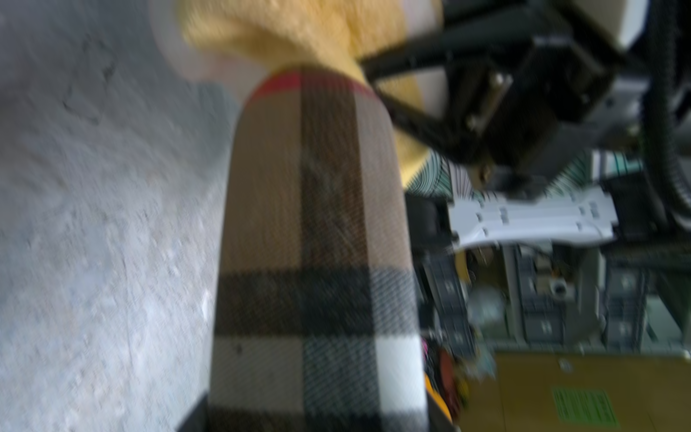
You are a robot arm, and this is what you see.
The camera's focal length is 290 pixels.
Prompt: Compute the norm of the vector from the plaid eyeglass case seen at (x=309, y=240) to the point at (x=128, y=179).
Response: 179 millimeters

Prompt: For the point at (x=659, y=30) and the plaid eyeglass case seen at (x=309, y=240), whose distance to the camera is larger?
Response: It would be the point at (x=659, y=30).

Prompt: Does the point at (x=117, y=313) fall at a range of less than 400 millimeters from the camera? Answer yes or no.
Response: yes

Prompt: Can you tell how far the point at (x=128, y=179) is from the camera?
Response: It's roughly 184 millimeters from the lens.

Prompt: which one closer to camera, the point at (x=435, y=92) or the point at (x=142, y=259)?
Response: Should be the point at (x=435, y=92).

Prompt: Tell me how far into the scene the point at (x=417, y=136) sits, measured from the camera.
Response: Roughly 163 millimeters from the viewpoint.

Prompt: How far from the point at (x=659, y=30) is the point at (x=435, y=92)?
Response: roughly 80 millimeters

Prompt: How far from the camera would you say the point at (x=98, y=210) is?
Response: It's 164 millimeters away.

